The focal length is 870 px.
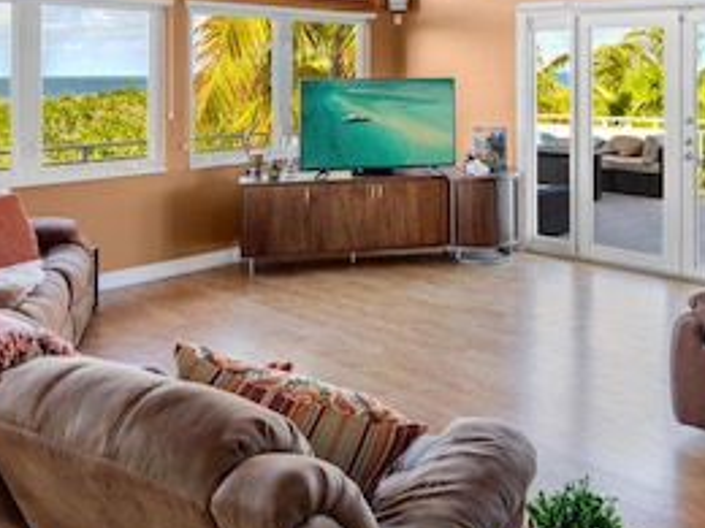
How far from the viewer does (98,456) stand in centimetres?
153

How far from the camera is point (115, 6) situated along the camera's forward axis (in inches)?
247

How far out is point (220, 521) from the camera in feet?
4.58

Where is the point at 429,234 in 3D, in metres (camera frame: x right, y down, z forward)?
(0.64, -0.25, 6.93)

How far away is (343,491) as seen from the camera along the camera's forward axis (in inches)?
58.1

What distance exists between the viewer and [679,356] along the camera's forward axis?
3450 millimetres

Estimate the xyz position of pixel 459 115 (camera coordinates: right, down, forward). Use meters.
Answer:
(0.98, -1.35, 7.68)

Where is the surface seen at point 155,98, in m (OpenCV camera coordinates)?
(-1.44, -1.25, 6.63)

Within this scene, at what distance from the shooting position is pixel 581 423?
3.68 metres

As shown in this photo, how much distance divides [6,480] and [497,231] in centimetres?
550

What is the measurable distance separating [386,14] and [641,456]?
5.49 m

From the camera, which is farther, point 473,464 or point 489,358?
point 489,358

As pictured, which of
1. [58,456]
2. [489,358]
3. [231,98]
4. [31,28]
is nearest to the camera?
[58,456]

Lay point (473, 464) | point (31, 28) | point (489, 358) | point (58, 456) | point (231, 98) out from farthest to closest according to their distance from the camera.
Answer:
point (231, 98)
point (31, 28)
point (489, 358)
point (473, 464)
point (58, 456)

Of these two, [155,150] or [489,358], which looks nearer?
[489,358]

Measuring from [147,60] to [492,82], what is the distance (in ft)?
9.29

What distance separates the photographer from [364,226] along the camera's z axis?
6835 mm

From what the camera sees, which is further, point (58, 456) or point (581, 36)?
point (581, 36)

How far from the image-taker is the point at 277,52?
7257mm

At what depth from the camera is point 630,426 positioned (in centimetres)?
362

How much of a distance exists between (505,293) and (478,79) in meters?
2.40

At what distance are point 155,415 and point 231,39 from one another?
591 cm

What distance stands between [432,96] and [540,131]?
992 mm
